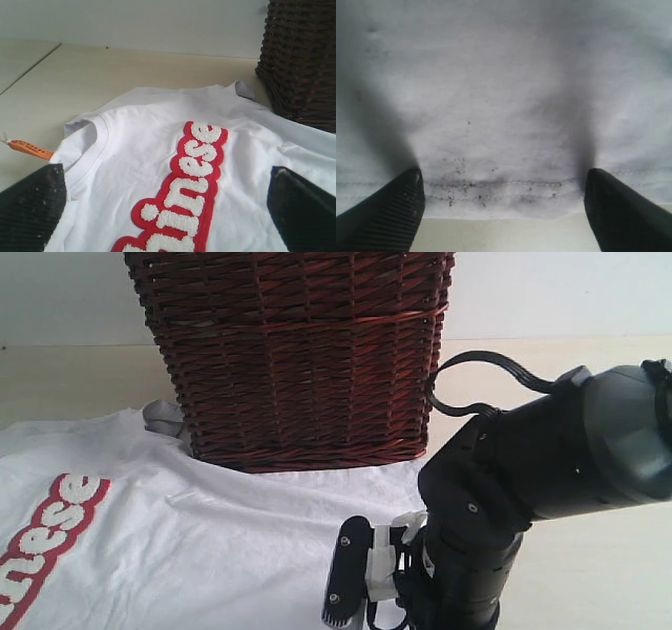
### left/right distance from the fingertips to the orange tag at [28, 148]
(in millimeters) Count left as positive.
171

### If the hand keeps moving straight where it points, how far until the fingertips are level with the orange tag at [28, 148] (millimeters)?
184

